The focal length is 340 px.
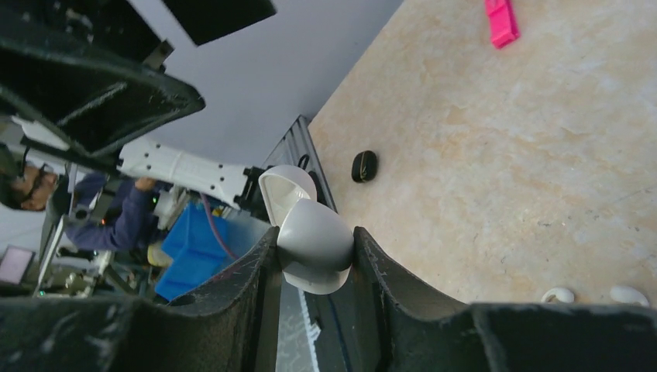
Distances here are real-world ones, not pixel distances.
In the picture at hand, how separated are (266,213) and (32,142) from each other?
334 mm

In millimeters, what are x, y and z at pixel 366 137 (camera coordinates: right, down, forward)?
(67, -89, 590)

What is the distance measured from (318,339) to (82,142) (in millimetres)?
420

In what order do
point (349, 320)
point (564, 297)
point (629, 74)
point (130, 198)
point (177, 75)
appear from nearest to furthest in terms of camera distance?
1. point (564, 297)
2. point (629, 74)
3. point (349, 320)
4. point (177, 75)
5. point (130, 198)

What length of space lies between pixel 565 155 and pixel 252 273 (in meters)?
0.35

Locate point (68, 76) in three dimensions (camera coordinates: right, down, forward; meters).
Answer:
(-0.127, -0.055, 0.161)

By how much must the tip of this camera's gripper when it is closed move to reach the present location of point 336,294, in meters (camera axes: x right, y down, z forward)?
(0.016, 0.140, 0.355)

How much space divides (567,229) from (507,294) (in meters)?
0.08

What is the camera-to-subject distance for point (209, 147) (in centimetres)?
83.1

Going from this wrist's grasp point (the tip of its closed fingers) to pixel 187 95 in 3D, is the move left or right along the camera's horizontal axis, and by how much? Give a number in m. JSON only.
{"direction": "left", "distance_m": 0.062}

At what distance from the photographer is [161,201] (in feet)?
4.61

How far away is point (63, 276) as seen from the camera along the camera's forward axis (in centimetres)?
275.3

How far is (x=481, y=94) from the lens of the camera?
429mm

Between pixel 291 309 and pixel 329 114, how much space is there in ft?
1.33

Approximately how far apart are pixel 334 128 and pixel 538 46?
386 mm

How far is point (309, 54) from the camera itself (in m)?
0.74

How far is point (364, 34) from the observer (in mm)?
730

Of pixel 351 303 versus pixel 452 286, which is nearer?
pixel 452 286

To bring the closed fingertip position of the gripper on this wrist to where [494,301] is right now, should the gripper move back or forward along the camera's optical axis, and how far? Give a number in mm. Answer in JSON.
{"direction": "forward", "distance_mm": 181}

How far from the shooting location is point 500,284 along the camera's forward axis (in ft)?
1.08

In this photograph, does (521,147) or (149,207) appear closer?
(521,147)

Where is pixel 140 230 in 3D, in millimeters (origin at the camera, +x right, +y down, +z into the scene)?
(-813, 182, 1438)

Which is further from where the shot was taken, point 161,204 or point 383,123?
point 161,204

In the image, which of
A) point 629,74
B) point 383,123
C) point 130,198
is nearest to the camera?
point 629,74

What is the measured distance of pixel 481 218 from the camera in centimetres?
37.1

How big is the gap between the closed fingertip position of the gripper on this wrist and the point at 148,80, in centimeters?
10.4

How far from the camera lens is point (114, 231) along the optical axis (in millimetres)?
1413
